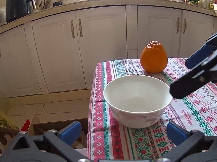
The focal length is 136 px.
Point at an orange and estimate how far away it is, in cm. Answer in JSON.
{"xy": [154, 57], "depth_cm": 35.4}
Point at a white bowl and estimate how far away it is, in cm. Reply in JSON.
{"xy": [137, 100], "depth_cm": 26.1}
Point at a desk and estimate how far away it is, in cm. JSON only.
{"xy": [206, 106], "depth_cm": 25.7}
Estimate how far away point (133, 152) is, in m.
0.181
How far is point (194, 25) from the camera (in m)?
0.966
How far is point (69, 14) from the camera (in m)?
0.812
